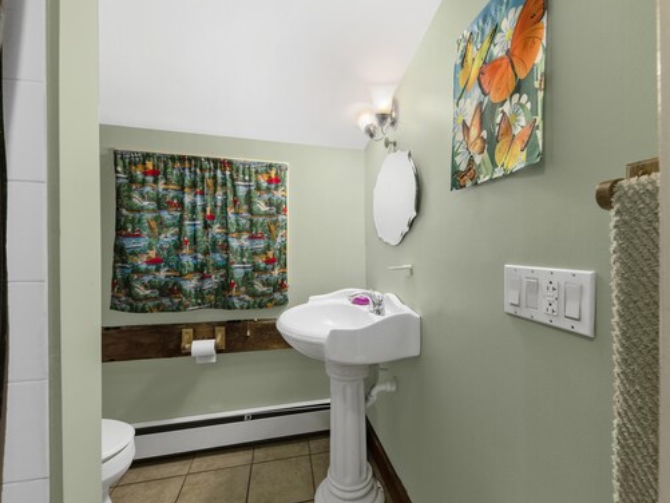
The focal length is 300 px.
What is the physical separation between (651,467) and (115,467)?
164 cm

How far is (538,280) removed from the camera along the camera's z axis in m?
0.59

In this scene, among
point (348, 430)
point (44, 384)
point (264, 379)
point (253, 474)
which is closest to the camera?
point (44, 384)

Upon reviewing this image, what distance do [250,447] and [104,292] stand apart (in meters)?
1.28

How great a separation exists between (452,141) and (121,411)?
2.28 m

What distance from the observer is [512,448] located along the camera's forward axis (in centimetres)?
68

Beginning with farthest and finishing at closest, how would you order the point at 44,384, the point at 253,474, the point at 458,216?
the point at 253,474
the point at 458,216
the point at 44,384

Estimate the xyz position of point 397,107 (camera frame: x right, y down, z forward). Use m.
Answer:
(0.32, -0.69, 1.44)

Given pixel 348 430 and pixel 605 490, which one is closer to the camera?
pixel 605 490

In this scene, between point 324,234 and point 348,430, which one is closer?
point 348,430

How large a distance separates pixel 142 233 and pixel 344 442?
1.61 m

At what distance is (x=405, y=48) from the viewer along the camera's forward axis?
1.26m

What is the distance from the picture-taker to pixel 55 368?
65 centimetres

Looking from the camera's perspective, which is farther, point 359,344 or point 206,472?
point 206,472

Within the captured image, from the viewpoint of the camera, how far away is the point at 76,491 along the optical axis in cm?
68

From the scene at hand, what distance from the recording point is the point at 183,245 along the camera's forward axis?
1.94 m

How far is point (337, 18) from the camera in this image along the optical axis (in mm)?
1139

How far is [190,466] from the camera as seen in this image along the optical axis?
1.83m

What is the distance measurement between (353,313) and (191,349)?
101cm

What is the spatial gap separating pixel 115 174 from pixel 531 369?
2218mm

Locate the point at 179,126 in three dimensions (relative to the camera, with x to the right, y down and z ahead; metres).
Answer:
(-0.90, -0.74, 1.92)

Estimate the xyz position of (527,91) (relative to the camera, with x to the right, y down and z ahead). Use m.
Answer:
(0.42, -0.34, 0.62)

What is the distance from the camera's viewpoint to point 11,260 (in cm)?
62
